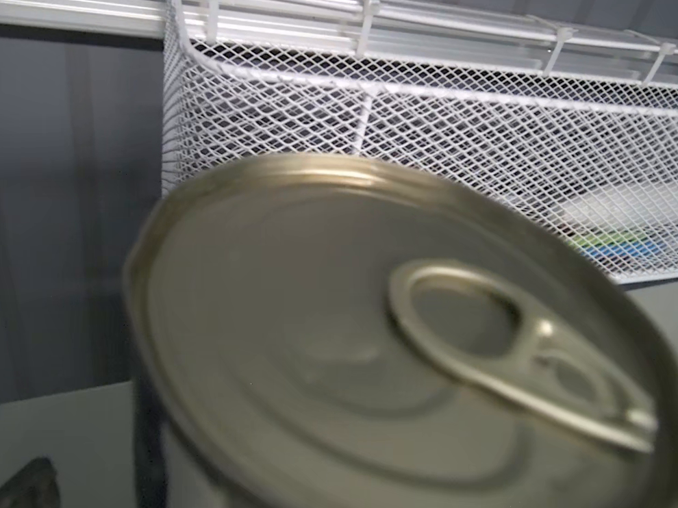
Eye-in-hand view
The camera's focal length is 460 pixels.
[request] What's the lateral misalignment of the large silver-lidded can relative to the jaws?
1: left 5 cm
2: right 5 cm
[reply] 2: right 5 cm
